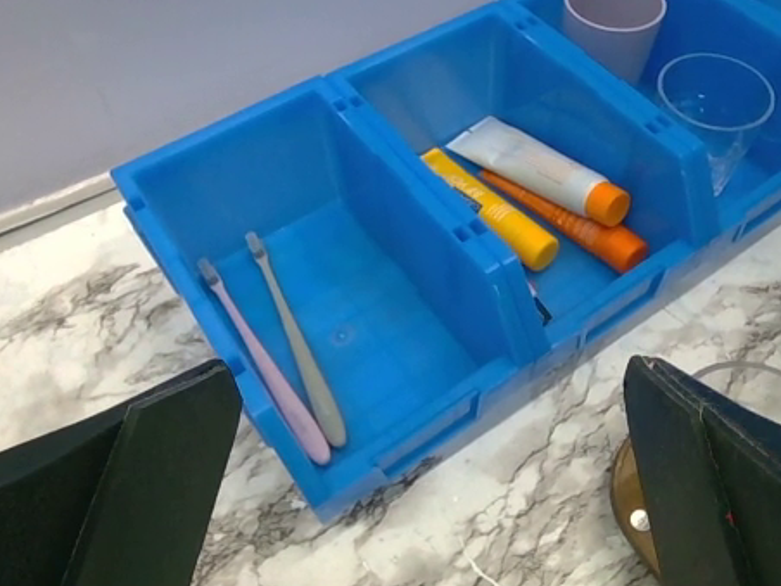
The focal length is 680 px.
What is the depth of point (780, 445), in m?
0.09
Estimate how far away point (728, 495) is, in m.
0.10
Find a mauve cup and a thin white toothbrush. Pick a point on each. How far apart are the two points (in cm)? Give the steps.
Mauve cup: pixel (615, 11), depth ≈ 55.1 cm
Thin white toothbrush: pixel (323, 405), depth ≈ 43.4 cm
Gap in the image plane ≈ 37.0 cm
Depth gap = 55.1 − 43.4 = 11.7 cm
Total distance = √(gap in the image plane² + depth gap²) = √(37.0² + 11.7²) = 38.8 cm
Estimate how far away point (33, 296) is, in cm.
49.8
